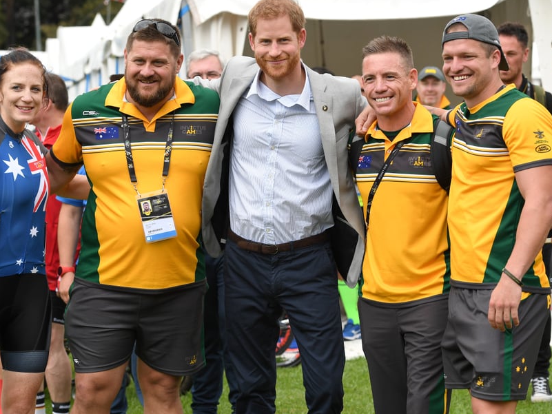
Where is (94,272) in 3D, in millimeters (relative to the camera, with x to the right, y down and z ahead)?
(-852, 308, 3886)

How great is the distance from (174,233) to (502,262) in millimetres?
1460

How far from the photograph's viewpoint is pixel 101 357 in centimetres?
384

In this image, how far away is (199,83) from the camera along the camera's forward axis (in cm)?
432

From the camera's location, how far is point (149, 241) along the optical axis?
3796 millimetres

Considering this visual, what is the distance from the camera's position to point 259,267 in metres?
3.99

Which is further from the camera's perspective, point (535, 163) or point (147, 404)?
point (147, 404)

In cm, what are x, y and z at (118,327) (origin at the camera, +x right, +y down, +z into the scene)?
(-73, 56, 384)

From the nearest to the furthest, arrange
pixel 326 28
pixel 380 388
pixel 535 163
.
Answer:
pixel 535 163, pixel 380 388, pixel 326 28

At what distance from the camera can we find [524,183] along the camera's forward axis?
3.27 metres

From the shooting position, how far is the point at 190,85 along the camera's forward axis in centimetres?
414

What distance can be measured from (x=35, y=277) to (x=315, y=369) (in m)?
1.44

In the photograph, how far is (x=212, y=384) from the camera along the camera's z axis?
5.34 metres

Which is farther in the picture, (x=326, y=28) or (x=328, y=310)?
(x=326, y=28)

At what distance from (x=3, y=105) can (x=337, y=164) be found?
1635mm

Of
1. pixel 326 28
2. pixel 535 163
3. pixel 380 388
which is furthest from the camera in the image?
pixel 326 28

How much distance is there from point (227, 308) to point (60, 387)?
171 cm

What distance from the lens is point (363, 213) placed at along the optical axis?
3.98 meters

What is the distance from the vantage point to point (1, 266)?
3908 millimetres

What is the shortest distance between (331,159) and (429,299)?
80 cm

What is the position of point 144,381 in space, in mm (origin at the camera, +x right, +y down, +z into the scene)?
(-634, 843, 3989)

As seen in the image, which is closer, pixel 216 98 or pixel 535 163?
pixel 535 163

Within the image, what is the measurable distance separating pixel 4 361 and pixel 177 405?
849mm
